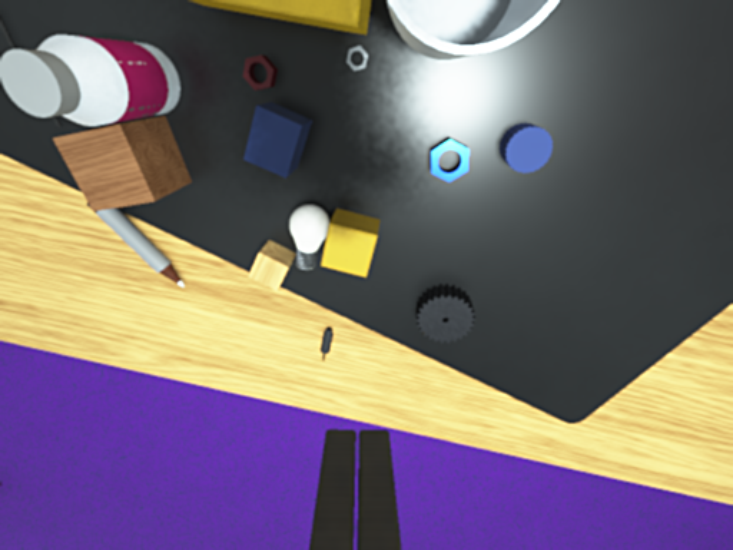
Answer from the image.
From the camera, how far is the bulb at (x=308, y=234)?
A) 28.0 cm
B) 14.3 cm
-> A
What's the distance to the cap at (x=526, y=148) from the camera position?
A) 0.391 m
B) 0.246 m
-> B
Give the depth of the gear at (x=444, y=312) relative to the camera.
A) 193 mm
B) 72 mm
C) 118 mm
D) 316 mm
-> D
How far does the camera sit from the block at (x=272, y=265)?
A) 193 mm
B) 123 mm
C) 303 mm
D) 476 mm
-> C
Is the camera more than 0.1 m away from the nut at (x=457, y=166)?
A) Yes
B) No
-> A
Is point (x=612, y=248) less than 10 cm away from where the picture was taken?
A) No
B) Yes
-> A
